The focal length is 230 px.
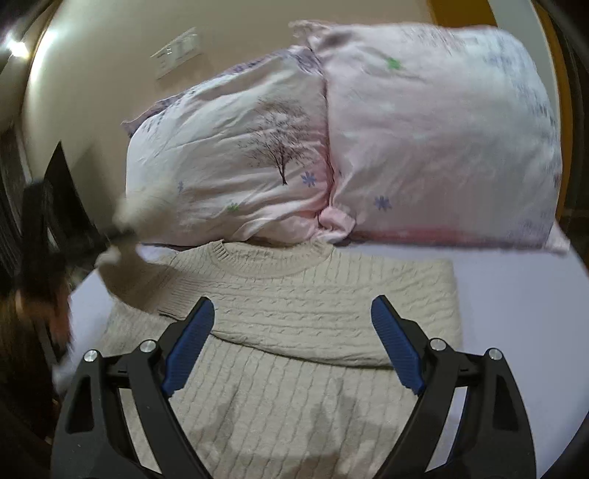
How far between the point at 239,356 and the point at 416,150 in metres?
0.34

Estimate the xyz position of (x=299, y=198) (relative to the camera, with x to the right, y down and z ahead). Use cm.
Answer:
(0.5, -8.6, 38.2)

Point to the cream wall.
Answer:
[110,55]

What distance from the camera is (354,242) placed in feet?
1.13

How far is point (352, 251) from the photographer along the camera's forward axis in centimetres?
32.8

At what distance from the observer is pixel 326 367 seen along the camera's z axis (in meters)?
0.19

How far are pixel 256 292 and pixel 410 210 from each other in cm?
24.6

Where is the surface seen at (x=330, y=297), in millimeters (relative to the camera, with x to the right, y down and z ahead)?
(40, 57, 261)

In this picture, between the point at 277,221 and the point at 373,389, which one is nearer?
the point at 373,389

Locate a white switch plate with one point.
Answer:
[179,52]

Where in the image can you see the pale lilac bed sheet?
[515, 313]

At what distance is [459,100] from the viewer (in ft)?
0.63

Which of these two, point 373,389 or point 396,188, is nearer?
point 373,389

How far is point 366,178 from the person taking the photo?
31.4 cm

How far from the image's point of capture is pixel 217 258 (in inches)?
13.97

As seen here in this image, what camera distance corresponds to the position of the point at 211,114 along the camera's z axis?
332 millimetres

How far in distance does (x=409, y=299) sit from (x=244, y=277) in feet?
0.72

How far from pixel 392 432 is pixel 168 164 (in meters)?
0.52

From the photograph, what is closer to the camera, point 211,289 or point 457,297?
point 457,297

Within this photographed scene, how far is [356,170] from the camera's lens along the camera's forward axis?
1.042 feet
